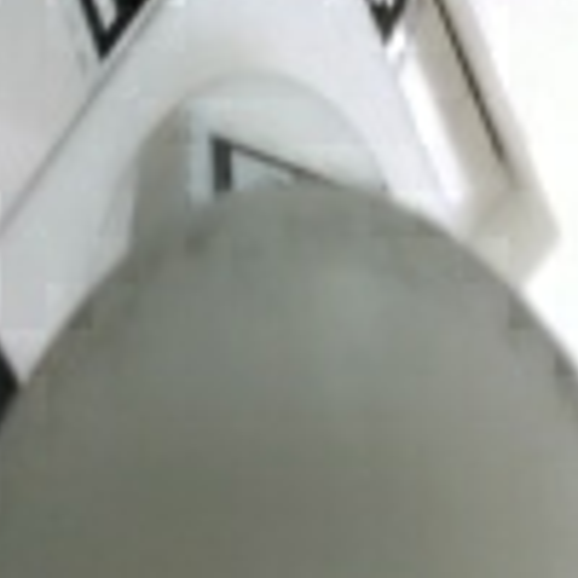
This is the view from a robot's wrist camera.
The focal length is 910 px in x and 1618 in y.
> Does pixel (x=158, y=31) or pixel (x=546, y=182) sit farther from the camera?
pixel (x=546, y=182)
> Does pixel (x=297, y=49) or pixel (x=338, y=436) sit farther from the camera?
pixel (x=297, y=49)
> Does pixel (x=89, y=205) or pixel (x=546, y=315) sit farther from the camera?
pixel (x=546, y=315)
